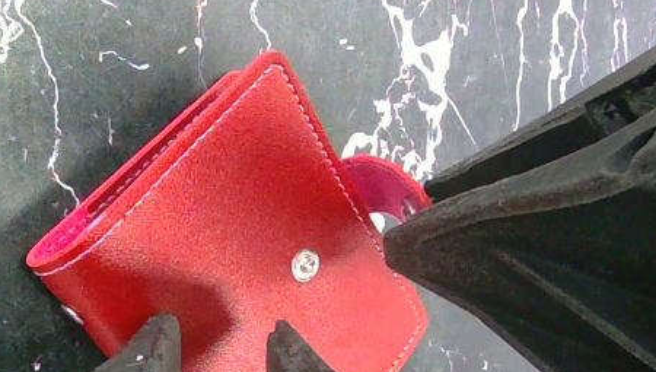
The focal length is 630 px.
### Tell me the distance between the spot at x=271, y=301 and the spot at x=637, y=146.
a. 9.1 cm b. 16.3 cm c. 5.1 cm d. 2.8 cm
a

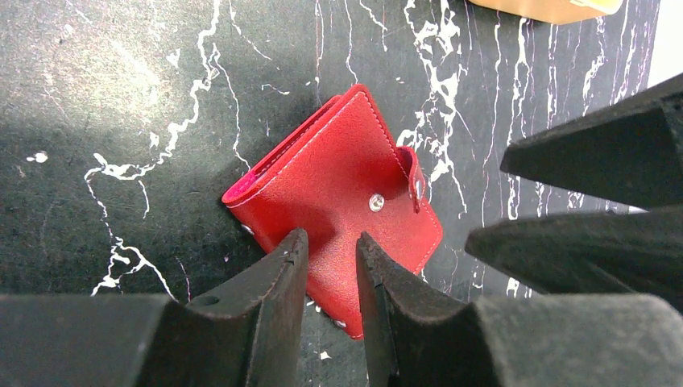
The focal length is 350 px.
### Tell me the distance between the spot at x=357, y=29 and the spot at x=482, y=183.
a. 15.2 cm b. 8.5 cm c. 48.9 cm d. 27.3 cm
a

